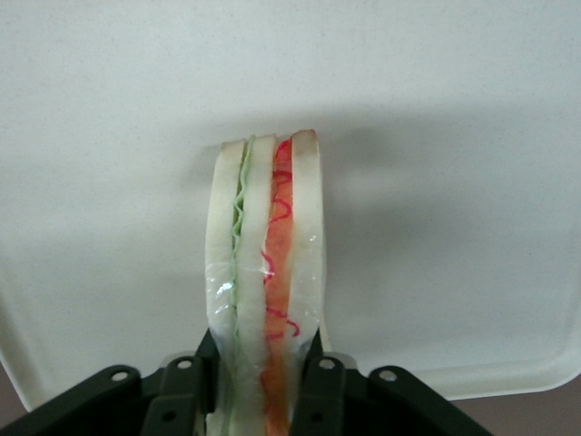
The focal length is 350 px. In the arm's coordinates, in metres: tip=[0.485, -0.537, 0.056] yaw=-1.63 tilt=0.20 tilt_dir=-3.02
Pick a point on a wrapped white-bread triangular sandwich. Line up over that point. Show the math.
Wrapped white-bread triangular sandwich: at (264, 272)
Where the gripper would land: (266, 335)
Gap right in the picture ≈ 0.001 m
Gap up in the picture ≈ 0.046 m
Picture right, in the arm's axes = (cos(yaw), sin(yaw)) = (cos(-1.63), sin(-1.63)) = (-0.059, -0.998)
Picture up, in the arm's axes = (-sin(yaw), cos(yaw)) = (0.998, -0.059)
Move = gap right · picture right + gap up · picture up = 0.001 · (-0.059, -0.998) + 0.046 · (0.998, -0.059) = (0.046, -0.004) m
Target = tip + move = (0.485, -0.537) + (0.046, -0.004) = (0.531, -0.541) m
Distance to move = √(0.046² + (-0.004)²) = 0.046 m
Lined up before moving (within 0.02 m)? 0.046 ≥ 0.02, so no
